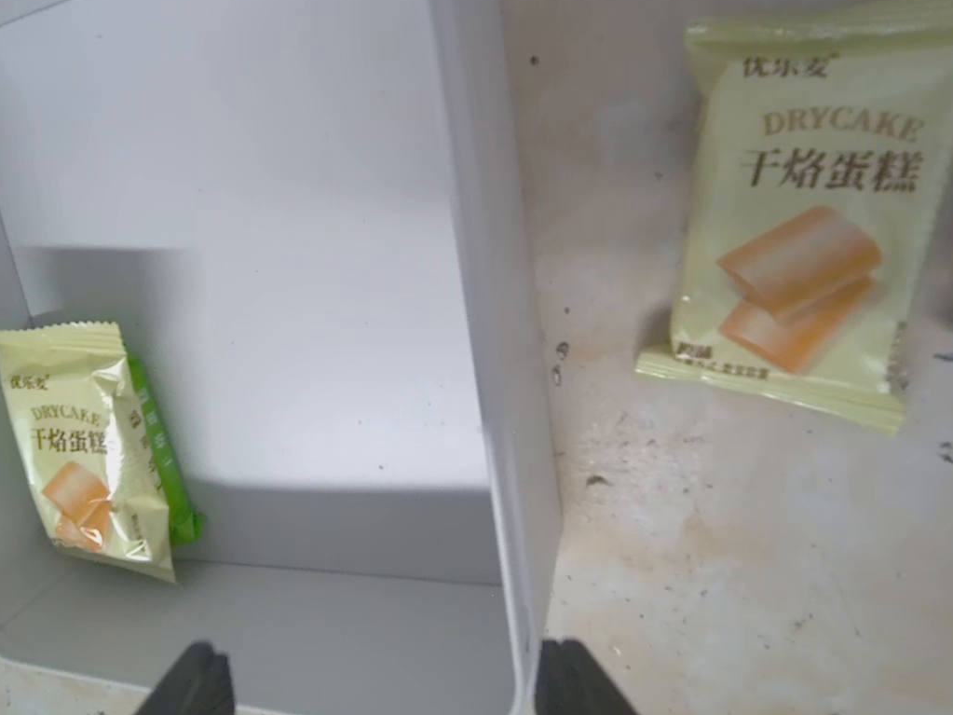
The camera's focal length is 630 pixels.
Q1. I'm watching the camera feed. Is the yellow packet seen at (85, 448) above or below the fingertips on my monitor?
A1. In the camera image, the yellow packet seen at (85, 448) is above the fingertips.

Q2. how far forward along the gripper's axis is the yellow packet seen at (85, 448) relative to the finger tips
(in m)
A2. About 0.090 m along the axis.

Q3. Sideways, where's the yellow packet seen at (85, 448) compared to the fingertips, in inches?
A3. 3.7 in to the left, roughly.

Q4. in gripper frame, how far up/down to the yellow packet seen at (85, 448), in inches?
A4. You'd move 1.6 in down.

